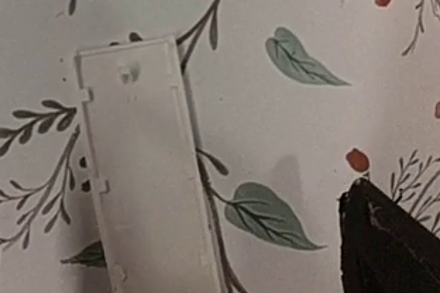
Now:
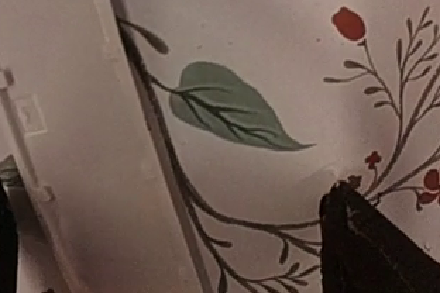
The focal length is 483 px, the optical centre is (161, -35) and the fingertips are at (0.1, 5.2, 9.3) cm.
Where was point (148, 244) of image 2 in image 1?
out of view
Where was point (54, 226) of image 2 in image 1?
out of view
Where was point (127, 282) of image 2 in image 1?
out of view
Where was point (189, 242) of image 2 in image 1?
out of view
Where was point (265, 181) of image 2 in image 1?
[287, 272]
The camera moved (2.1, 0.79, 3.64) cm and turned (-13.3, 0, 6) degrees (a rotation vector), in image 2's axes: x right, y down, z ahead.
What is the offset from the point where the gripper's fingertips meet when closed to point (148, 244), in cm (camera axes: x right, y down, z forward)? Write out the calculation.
Match in image 1: out of view, so can't triangulate
Depth by eye ≈ 9.5 cm
Right of the camera ≈ -0.3 cm
Down from the camera ≈ 6.2 cm
Offset = (right, down, depth) − fingertips = (-0.3, 6.2, 9.5) − (0.1, 5.2, 9.3) = (-0.4, 1.0, 0.2) cm
Between the fingers? yes
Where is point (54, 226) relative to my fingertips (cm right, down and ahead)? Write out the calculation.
Match in image 1: out of view, so can't triangulate
Depth by eye ≈ 9.5 cm
Right of the camera ≈ -2.4 cm
Down from the camera ≈ 5.8 cm
Offset = (right, down, depth) − fingertips = (-2.4, 5.8, 9.5) − (0.1, 5.2, 9.3) = (-2.5, 0.6, 0.2) cm
Between the fingers? maybe
